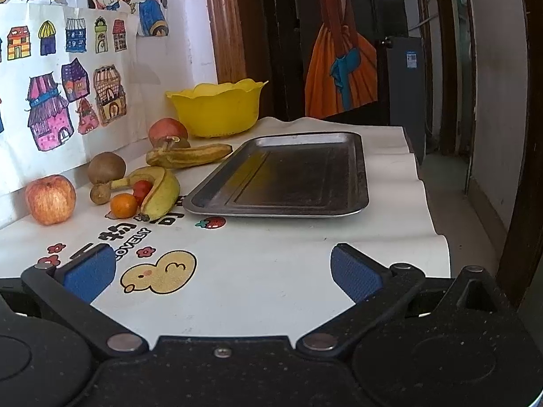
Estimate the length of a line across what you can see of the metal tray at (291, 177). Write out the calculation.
True span ≈ 21.0 cm
Opposite edges: (203, 179), (366, 173)
Span in the image = √((366 - 203)² + (179 - 173)²) = 163 px
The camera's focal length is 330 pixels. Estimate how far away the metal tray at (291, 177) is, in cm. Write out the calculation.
Distance = focal length × true span / span in the image = 330 × 21.0 / 163 = 42.5 cm
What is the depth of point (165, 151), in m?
0.498
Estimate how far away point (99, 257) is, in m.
0.112
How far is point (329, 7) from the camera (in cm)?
110.0
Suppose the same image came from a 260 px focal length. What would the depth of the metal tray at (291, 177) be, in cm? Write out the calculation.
Distance = focal length × true span / span in the image = 260 × 21.0 / 163 = 33.5 cm
